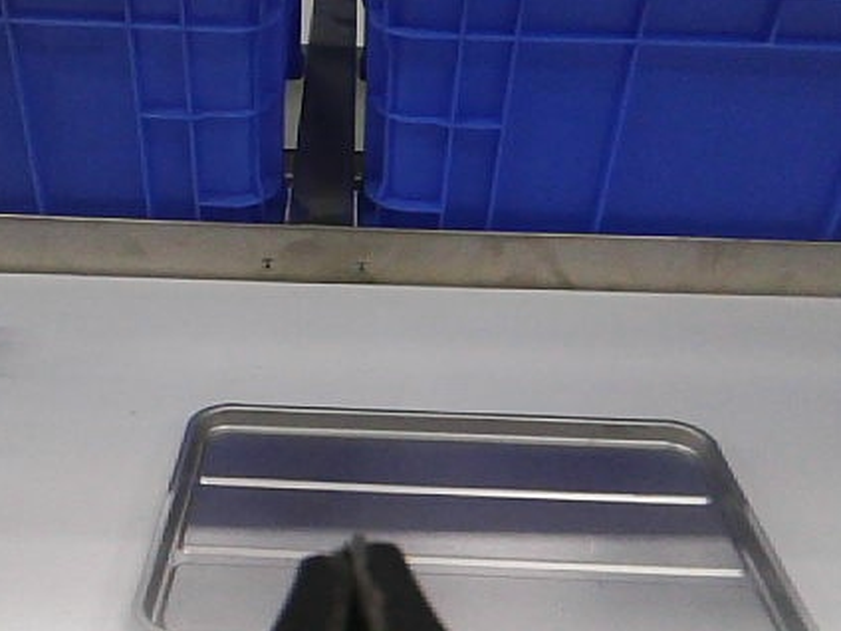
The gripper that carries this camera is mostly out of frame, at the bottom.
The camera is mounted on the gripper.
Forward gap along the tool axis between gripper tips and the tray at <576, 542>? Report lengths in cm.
24.2 centimeters
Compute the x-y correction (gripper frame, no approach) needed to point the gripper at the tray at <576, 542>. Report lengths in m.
0.091 meters to the right and 0.135 meters down
